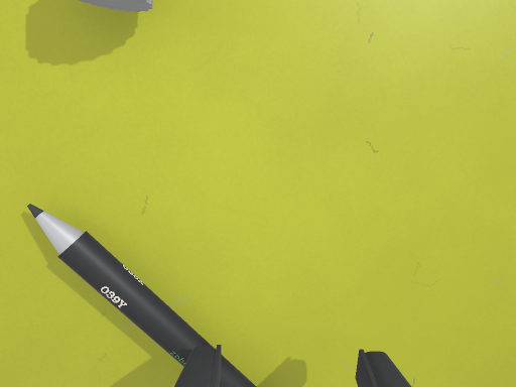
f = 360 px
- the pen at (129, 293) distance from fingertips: 4.4 cm
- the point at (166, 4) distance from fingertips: 9.3 cm
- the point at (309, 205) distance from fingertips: 4.1 cm
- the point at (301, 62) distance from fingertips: 7.6 cm
